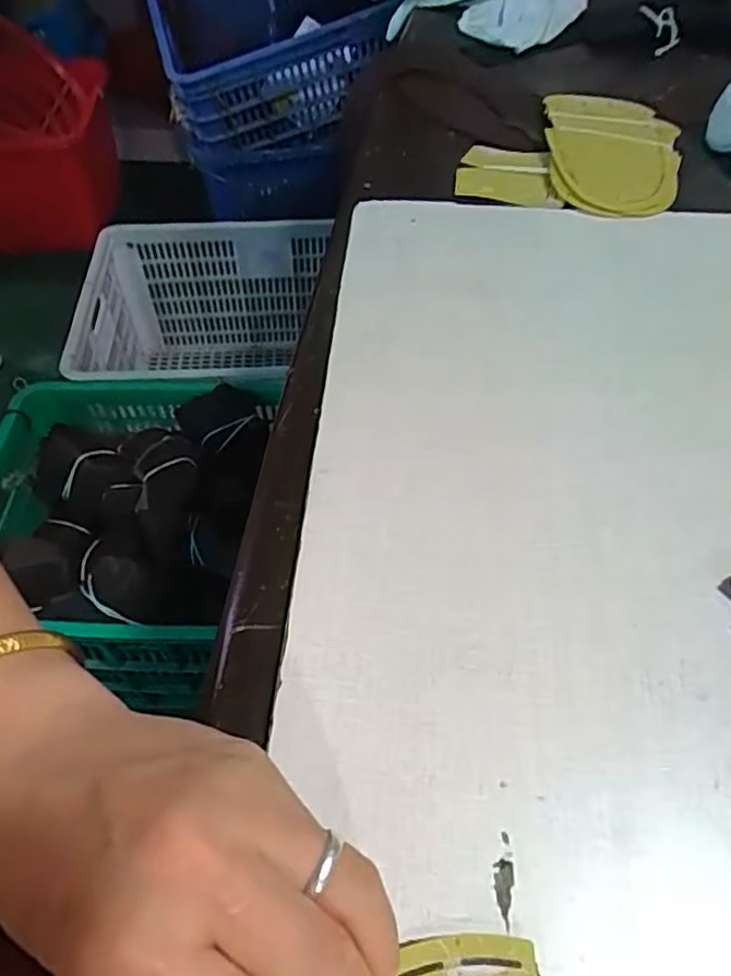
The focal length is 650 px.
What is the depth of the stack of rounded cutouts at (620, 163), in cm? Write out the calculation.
Opposite edges: (549, 157), (681, 158)
Actual size ≈ 10.6 cm
Size in pixels = √((681 − 549)² + (158 − 157)²) = 132 px
Distance from the camera = focal length × actual size ÷ size in pixels = 650 × 10.6 ÷ 132 = 52.2 cm
